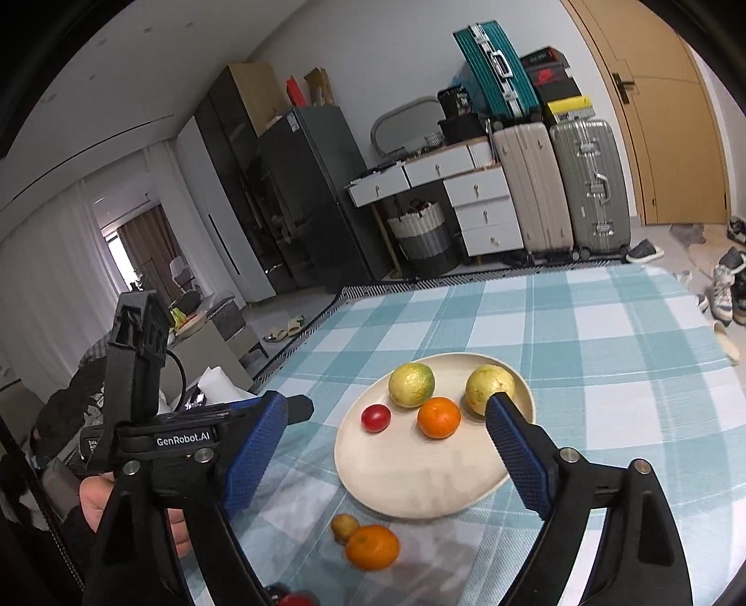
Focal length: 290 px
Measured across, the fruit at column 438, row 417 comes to 0.047 m.
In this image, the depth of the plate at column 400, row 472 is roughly 0.280 m.
